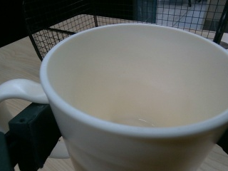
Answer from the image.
Please tell me the depth of the surface at (6, 53) as seen from the camera. Tell me briefly.

17.8 in.

Please tell me the depth of the surface at (167, 18) as seen from the camera. Tell me briefly.

95.4 in.

Please tell me the depth of the surface at (41, 60) as seen from the camera. Tell me briefly.

13.8 in.

Please tell me the depth of the surface at (25, 44) as seen from the camera. Tell me briefly.

19.1 in.

Please tell me the depth of the surface at (208, 156) as seen from the camera. Tell me briefly.

6.9 in.

